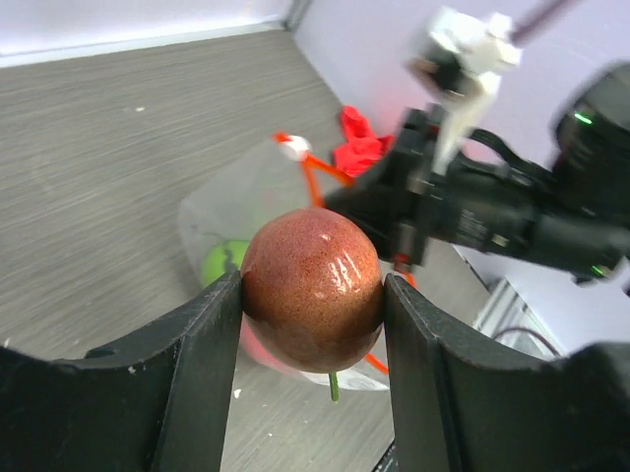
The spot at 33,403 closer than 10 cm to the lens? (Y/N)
Y.
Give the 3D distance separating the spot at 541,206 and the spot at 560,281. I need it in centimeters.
~64.1 cm
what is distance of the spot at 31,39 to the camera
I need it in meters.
0.518 m or so.
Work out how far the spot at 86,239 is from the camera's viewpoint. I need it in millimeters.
I'd say 450 mm.
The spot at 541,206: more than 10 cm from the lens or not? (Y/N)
Y.
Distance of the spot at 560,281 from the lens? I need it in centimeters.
Depth: 74.8 cm.
